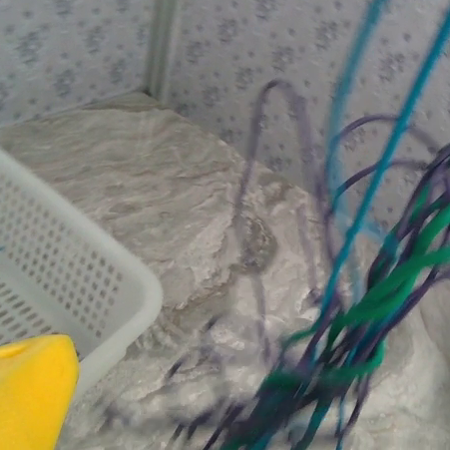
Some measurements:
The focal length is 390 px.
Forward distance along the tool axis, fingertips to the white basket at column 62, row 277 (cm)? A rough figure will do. 23
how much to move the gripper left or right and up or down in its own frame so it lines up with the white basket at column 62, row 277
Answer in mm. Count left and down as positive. 191, 138
